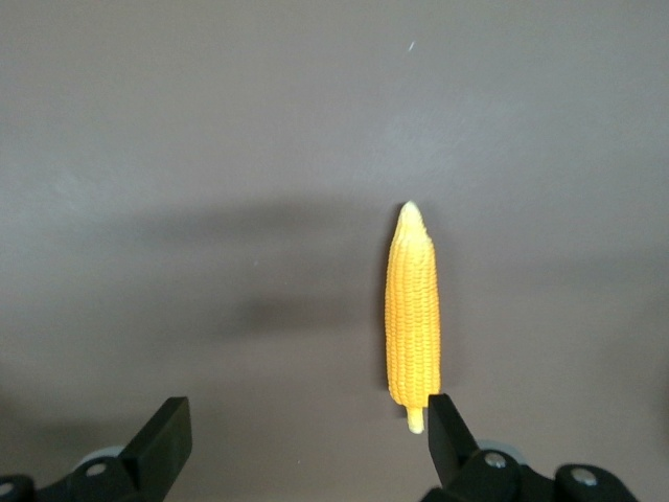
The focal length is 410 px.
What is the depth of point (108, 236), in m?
0.38
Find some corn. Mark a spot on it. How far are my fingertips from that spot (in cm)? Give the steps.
Where the fingertips would meet: at (310, 400), depth ≈ 16.4 cm
Corn: at (412, 295), depth ≈ 33.8 cm
Ahead = object depth - fingertip depth = 33.8 - 16.4 = 17.4 cm
Right of the fingertips ≈ 7.4 cm
Down from the fingertips ≈ -2.4 cm
Distance = √(ahead² + right² + down²) = √(17.4² + 7.4² + (-2.4)²) = 19.1 cm
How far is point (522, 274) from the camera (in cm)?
37.3
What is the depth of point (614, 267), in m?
0.37
